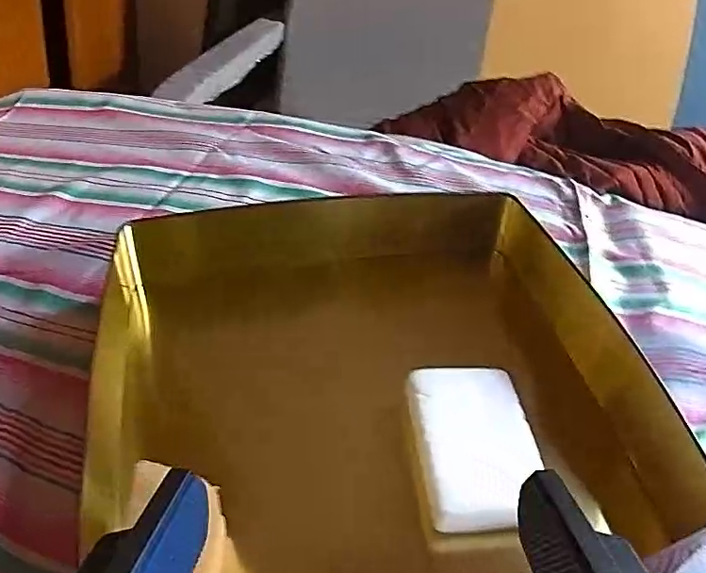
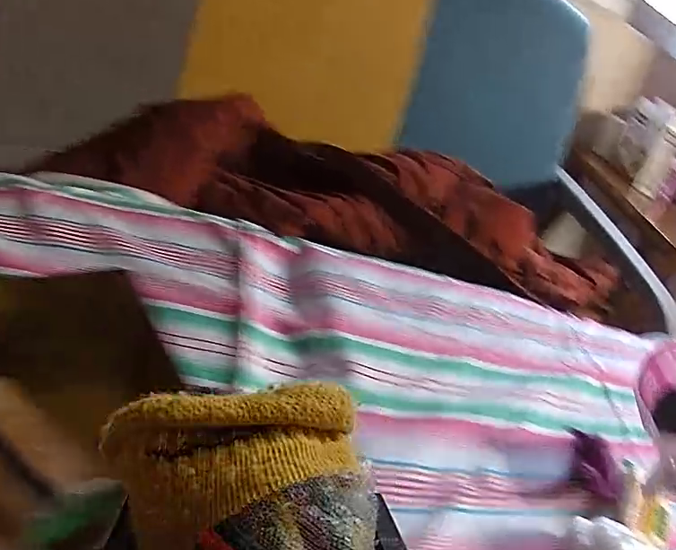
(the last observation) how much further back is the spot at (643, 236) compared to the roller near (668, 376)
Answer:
85.8 cm
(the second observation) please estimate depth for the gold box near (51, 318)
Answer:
27.3 cm
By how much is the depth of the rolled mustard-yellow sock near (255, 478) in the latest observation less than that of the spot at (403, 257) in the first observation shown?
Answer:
33.0 cm
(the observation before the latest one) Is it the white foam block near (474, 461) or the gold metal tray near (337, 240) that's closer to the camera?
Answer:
The white foam block
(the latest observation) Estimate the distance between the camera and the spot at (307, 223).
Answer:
54.3 cm
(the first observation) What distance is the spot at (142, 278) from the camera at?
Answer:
37.5 cm
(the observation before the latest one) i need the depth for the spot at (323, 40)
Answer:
103.3 cm
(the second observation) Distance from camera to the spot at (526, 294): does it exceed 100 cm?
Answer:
No
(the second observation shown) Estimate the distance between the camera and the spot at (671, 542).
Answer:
34.6 cm
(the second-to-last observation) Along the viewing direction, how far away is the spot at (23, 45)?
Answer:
94.3 cm
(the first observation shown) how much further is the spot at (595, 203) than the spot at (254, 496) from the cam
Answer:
26.7 cm
